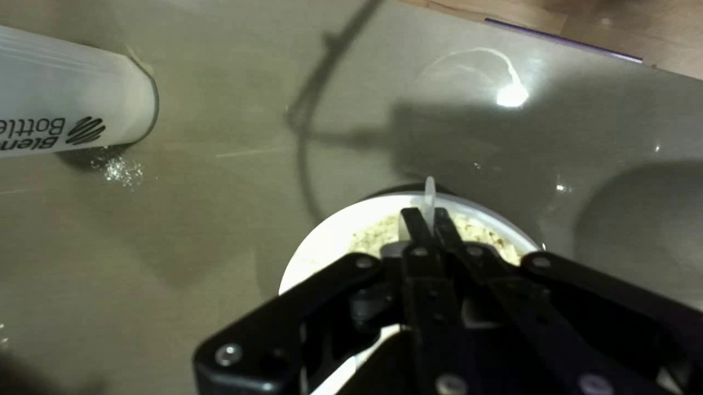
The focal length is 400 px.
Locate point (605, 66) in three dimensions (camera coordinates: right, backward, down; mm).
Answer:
(140, -222, -72)

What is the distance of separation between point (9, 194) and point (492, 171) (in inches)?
17.62

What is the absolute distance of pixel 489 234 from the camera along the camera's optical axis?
7.69 inches

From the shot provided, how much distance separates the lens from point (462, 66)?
0.808 feet

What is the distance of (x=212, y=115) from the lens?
12.17 inches

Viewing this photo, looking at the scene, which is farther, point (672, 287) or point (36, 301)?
point (36, 301)

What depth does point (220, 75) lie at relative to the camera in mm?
301

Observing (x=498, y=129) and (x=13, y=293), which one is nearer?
(x=498, y=129)

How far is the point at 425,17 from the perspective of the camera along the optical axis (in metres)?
0.248

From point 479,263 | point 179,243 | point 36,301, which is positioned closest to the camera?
point 479,263

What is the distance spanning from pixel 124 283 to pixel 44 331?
0.434 ft

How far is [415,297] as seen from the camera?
3.83 inches

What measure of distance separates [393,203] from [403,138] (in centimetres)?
7.5

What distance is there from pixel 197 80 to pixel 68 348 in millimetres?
311

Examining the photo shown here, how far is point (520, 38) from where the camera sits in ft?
0.766

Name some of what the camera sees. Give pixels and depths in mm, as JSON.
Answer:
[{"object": "whey powder", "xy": [374, 235], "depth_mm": 214}]

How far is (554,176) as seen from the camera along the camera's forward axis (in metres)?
0.240

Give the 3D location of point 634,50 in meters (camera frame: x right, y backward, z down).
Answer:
(0.679, -0.966, -0.352)
